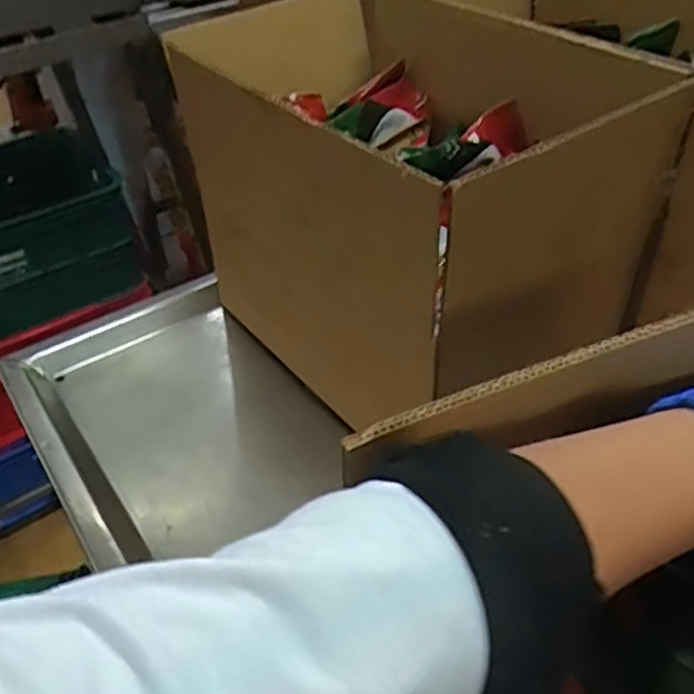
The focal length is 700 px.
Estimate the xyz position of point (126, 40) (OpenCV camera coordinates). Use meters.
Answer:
(-0.373, -0.516, 1.177)

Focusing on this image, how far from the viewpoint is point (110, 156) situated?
2.15 meters

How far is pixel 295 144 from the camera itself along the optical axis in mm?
592

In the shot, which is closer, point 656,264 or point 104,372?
point 656,264

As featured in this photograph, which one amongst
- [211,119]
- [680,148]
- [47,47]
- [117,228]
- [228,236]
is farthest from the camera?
[117,228]

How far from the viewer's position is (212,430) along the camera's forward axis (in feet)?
2.60

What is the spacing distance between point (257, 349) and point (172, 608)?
2.377 ft

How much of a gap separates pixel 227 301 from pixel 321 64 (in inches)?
12.26

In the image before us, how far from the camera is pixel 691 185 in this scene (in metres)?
0.63

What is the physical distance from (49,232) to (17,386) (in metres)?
0.62

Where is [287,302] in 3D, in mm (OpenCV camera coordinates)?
(-65, -48, 762)

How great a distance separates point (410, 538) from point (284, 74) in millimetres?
691

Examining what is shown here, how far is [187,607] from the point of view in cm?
18.5

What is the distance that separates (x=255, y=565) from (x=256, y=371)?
0.68m

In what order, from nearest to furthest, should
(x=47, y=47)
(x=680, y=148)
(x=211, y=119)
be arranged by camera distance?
(x=680, y=148)
(x=211, y=119)
(x=47, y=47)

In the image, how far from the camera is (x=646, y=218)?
2.132 feet

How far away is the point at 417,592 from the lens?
0.20 m

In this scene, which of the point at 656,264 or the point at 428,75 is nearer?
the point at 656,264

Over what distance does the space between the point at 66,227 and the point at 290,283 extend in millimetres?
753

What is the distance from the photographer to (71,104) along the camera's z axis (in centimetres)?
186.4

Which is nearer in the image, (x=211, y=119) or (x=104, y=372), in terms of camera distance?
(x=211, y=119)

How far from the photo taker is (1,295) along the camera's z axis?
129.5cm

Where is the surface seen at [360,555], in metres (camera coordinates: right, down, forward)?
(0.004, 0.061, 0.204)
